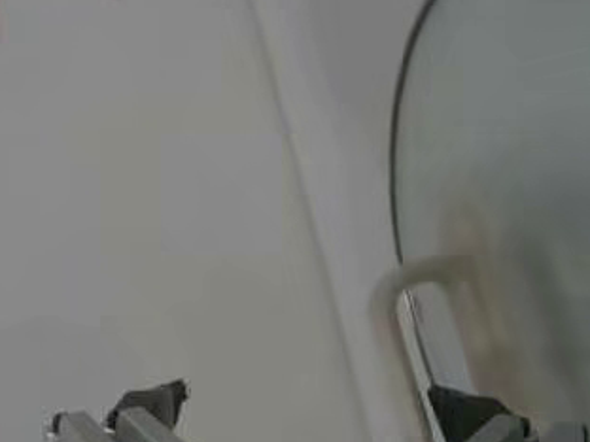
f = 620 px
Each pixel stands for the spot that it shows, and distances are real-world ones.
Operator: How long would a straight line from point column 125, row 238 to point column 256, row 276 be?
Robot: 4.8 inches
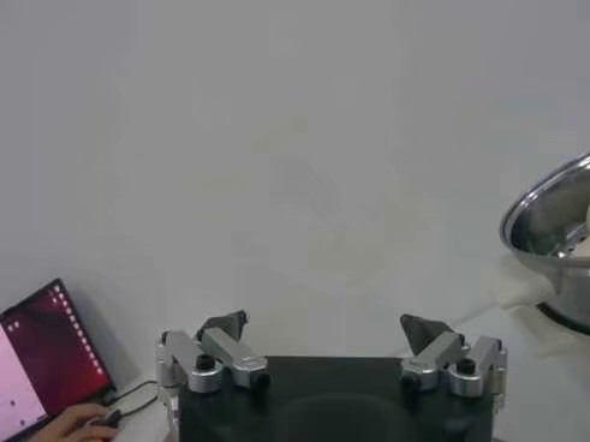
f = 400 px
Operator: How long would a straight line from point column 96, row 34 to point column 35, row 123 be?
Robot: 8.0 inches
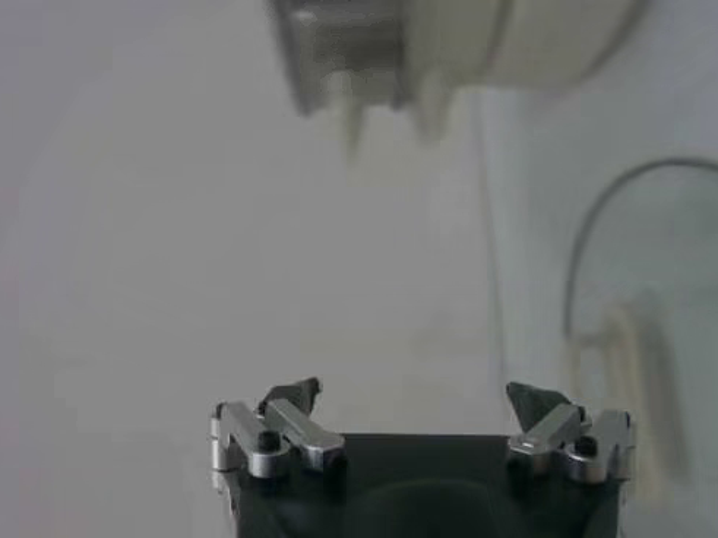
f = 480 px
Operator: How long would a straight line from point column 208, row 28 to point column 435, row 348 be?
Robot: 20.7 inches
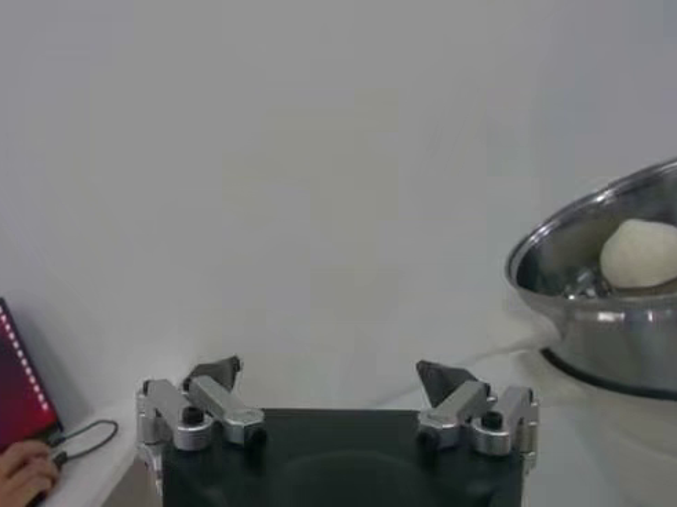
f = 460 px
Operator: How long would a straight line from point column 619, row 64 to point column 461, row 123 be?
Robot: 8.7 inches
